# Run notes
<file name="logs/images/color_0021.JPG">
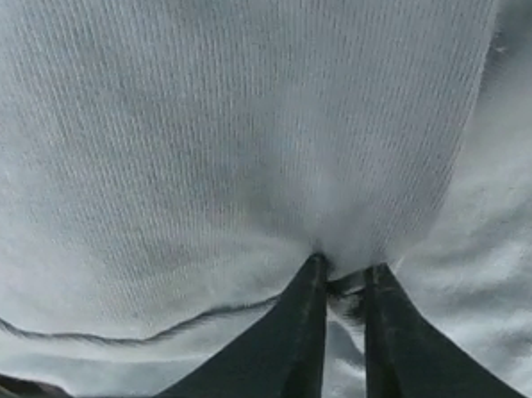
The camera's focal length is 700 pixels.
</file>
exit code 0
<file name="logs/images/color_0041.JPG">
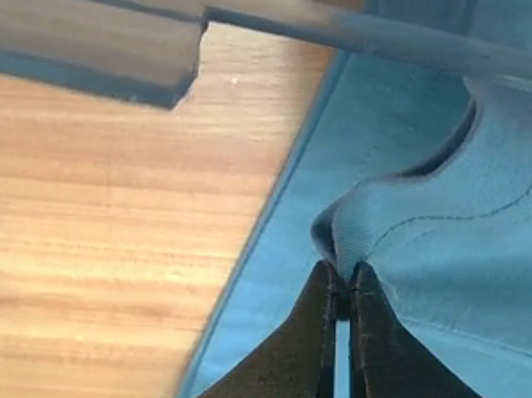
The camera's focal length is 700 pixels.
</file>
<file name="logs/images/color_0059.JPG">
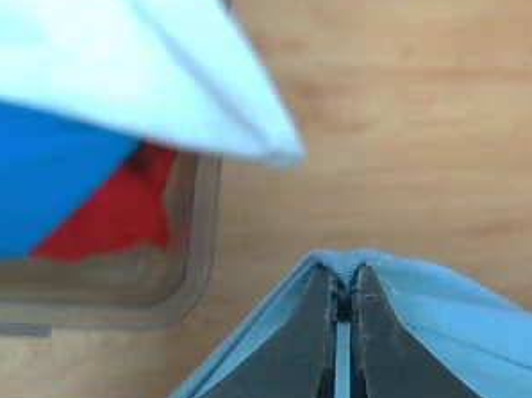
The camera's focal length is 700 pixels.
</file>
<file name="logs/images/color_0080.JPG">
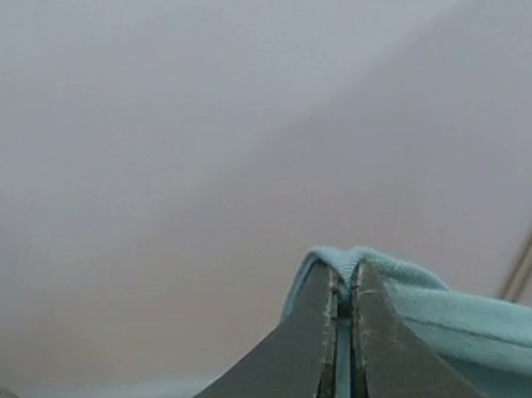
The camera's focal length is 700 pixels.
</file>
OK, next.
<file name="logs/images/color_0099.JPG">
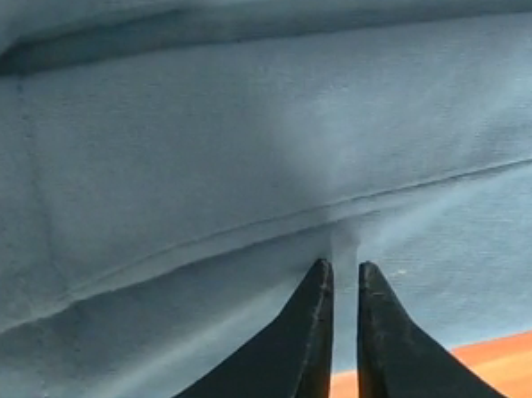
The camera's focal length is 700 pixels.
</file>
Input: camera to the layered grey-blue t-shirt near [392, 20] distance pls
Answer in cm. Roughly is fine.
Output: The depth is 13 cm.
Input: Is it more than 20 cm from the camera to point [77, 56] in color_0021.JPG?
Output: no
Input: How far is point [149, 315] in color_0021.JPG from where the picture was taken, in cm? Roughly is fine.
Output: Roughly 14 cm.
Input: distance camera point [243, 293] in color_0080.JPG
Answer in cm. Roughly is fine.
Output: About 94 cm from the camera.
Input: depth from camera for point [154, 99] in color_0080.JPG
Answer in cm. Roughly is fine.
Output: I'd say 74 cm.
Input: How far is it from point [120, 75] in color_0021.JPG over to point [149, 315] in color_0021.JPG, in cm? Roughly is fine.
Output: About 6 cm, straight-line.
